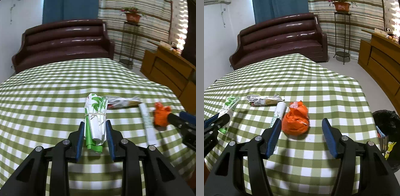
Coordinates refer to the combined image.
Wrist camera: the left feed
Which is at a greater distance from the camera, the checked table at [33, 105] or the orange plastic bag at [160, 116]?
The checked table

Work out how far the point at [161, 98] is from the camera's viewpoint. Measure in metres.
0.228 metres

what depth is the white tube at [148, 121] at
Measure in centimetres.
16.3 centimetres

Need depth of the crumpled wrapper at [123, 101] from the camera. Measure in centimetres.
18.7 centimetres

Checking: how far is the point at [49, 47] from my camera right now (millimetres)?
1407 millimetres

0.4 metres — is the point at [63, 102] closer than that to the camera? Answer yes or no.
Yes

